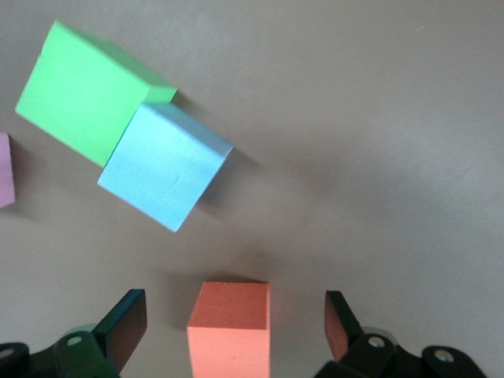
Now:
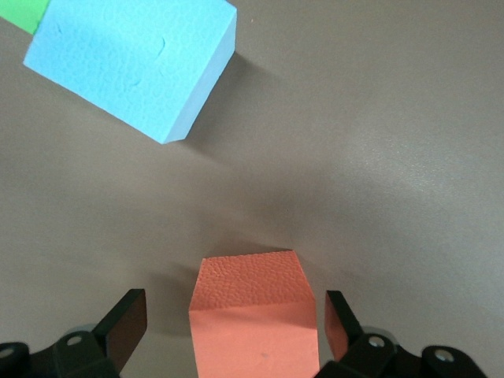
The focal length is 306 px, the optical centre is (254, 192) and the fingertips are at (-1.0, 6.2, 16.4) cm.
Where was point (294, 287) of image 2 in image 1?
[257, 317]
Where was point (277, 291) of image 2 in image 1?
[246, 319]
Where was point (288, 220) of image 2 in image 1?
[264, 264]
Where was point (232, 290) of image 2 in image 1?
[218, 313]
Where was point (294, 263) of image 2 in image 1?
[264, 296]
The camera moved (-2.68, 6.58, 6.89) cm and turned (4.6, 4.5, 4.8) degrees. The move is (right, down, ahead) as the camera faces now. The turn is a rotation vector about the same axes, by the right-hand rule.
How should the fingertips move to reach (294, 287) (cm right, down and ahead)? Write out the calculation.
Same point in image 1: (257, 317)
Lens distortion: small
With the camera's turn undone = (257, 317) rotated by (-4.6, -4.5, -4.8) degrees = (245, 347)
Disparity in y = 347 - 287 = 60 px
Pixels from centre = 347 - 192 = 155 px
Depth = (focal length * move down - pixels from centre * move ahead) / disparity = (306 * 6.58 - 155 * 6.89) / 60 = (2013.48 - 1067.95) / 60 = 945.53 / 60 = 15.8 cm
Right of the camera = (x - centre x) * depth / focal length = (294 - 254) * 15.8 / 306 = 2.1 cm
Down from the camera = (y - centre y) * depth / focal length = (287 - 192) * 15.8 / 306 = 4.9 cm
Offset = (right, down, depth) - fingertips = (2.1, 4.9, 15.8) - (-1.0, 6.2, 16.4) = (3.1, -1.3, -0.6) cm
Between the fingers? maybe
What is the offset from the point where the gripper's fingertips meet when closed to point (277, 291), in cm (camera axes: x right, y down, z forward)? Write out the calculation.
Same point in image 1: (246, 319)
Lens distortion: small
With the camera's turn undone = (246, 319) rotated by (-4.6, -4.5, -4.8) degrees = (233, 351)
Disparity in y = 351 - 291 = 60 px
Pixels from centre = 351 - 192 = 159 px
Depth = (focal length * move down - pixels from centre * move ahead) / disparity = (306 * 6.58 - 159 * 6.89) / 60 = (2013.48 - 1095.51) / 60 = 917.97 / 60 = 15.3 cm
Right of the camera = (x - centre x) * depth / focal length = (277 - 254) * 15.3 / 306 = 1.2 cm
Down from the camera = (y - centre y) * depth / focal length = (291 - 192) * 15.3 / 306 = 5.0 cm
Offset = (right, down, depth) - fingertips = (1.2, 5.0, 15.3) - (-1.0, 6.2, 16.4) = (2.2, -1.2, -1.1) cm
Between the fingers? maybe
